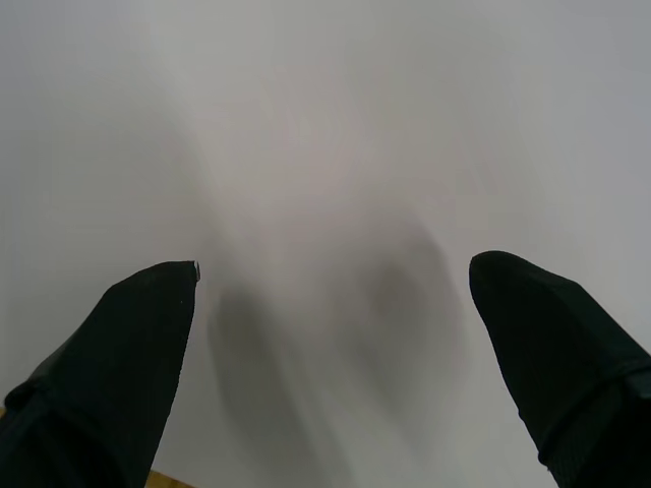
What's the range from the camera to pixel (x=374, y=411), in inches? Roughly 4.4 inches.
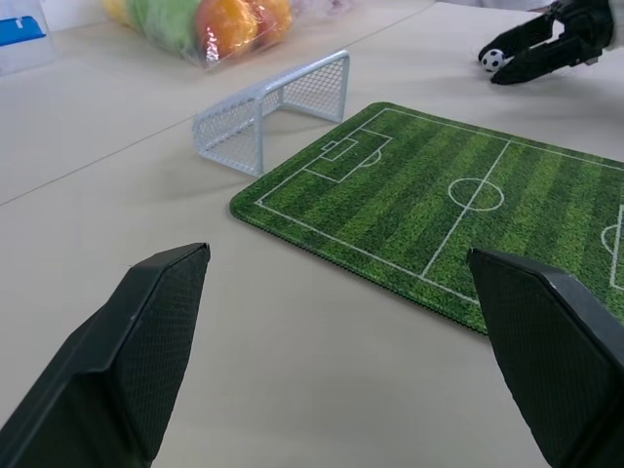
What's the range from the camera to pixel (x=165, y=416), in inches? Roughly 2.9 inches.
